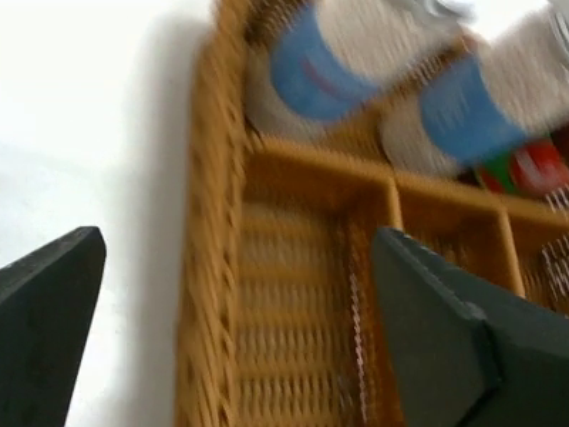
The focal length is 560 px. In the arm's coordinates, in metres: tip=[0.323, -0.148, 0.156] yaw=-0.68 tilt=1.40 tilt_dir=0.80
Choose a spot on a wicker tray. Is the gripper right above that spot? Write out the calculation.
Wicker tray: pixel (289, 413)
Where the gripper would land: (108, 343)
Error right in the image ≈ 0.092 m
Error up in the image ≈ -0.029 m
Image right, in the arm's axes = (cos(yaw), sin(yaw)) = (cos(-0.68), sin(-0.68)) = (0.778, -0.629)
Image up, in the arm's axes = (-sin(yaw), cos(yaw)) = (0.629, 0.778)
Move = error right × image right + error up × image up = 0.092 × (0.778, -0.629) + (-0.029) × (0.629, 0.778) = (0.053, -0.080) m
New position = tip + move = (0.323, -0.148) + (0.053, -0.080) = (0.376, -0.228) m
Length of the move = √(0.053² + (-0.080)²) = 0.096 m
Lined up (within 0.02 m)? 0.096 ≥ 0.02, so no
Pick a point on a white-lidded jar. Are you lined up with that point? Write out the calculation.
White-lidded jar: pixel (394, 7)
Where the gripper would land: (108, 343)
Error right in the image ≈ 0.074 m
Error up in the image ≈ 0.117 m
Image right, in the arm's axes = (cos(yaw), sin(yaw)) = (cos(-0.68), sin(-0.68)) = (0.778, -0.629)
Image up, in the arm's axes = (-sin(yaw), cos(yaw)) = (0.629, 0.778)
Move = error right × image right + error up × image up = 0.074 × (0.778, -0.629) + 0.117 × (0.629, 0.778) = (0.131, 0.044) m
New position = tip + move = (0.323, -0.148) + (0.131, 0.044) = (0.454, -0.104) m
Length of the move = √(0.131² + 0.044²) = 0.138 m
Lined up (within 0.02 m)? 0.138 ≥ 0.02, so no
